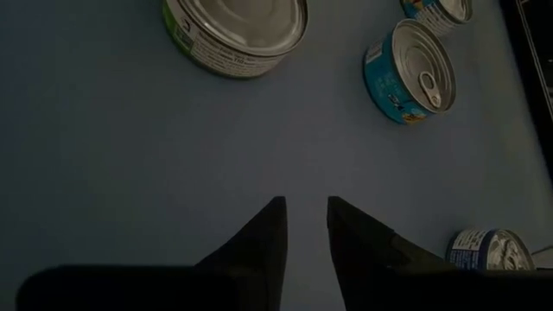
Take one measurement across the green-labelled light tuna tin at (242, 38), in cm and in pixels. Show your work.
True size ≈ 7.7 cm
Edge pixels: (173, 38), (301, 38)
Size in pixels = 301 - 173 = 128 px
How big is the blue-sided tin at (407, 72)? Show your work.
True size ≈ 7.5 cm
Edge pixels: (389, 33), (428, 116)
Size in pixels = sqrt((428 - 389)^2 + (116 - 33)^2) = 92 px
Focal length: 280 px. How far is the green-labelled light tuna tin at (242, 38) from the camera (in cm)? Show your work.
Depth = focal length * true size / size in pixels = 280 * 7.7 / 128 = 16.8 cm
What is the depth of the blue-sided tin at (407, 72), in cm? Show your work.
Depth = focal length * true size / size in pixels = 280 * 7.5 / 92 = 22.8 cm
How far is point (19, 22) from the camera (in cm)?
13.1
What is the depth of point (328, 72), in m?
0.225
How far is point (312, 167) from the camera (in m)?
0.196
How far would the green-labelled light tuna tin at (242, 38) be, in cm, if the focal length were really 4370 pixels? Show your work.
Depth = focal length * true size / size in pixels = 4370 * 7.7 / 128 = 262.9 cm
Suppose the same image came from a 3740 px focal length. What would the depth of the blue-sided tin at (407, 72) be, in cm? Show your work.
Depth = focal length * true size / size in pixels = 3740 * 7.5 / 92 = 304.9 cm
